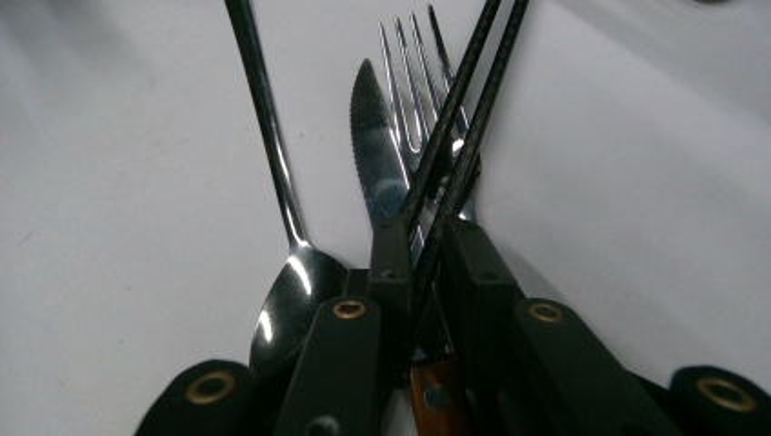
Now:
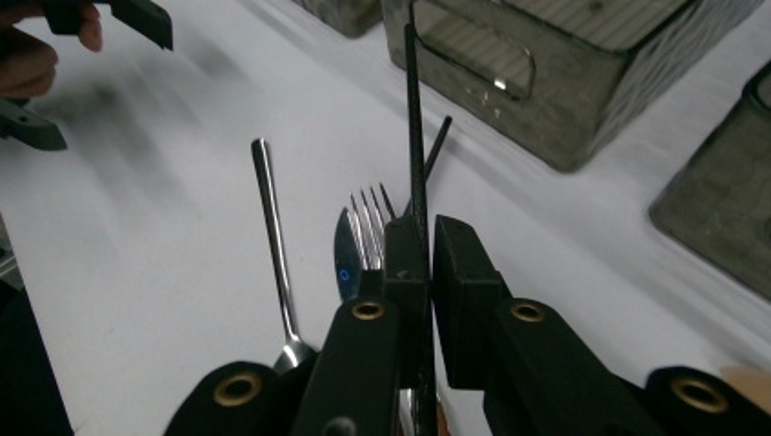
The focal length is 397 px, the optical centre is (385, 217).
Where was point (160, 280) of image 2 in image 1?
[101, 169]
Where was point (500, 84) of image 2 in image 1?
out of view
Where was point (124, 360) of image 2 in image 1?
[53, 278]
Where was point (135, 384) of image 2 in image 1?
[69, 310]
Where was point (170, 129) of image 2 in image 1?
out of view
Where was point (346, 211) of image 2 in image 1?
[369, 64]
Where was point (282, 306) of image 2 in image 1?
[282, 203]
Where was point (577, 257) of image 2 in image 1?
[734, 121]
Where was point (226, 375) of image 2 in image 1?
on the gripper
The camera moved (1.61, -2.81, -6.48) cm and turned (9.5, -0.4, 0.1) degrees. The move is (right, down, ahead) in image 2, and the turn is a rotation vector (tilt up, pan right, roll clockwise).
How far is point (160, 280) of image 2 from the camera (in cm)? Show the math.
Same point in image 1: (101, 169)
Lens distortion: small
Without the rotation = (101, 169) rotated by (-9.5, 0.4, -0.1) degrees = (107, 236)
Parallax in x = 107 - 160 = -53 px
Pixels from centre = 107 - 385 = -278 px
Depth = (focal length · move right - pixels from centre · move ahead) / parallax = (397 · 1.61 - (-278) · (-6.48)) / (-53) = (639.17 - 1801.44) / (-53) = -1162.27 / (-53) = 21.9 cm
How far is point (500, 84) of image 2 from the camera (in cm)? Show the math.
Same point in image 1: out of view, so can't triangulate
Depth by eye ≈ 20.2 cm
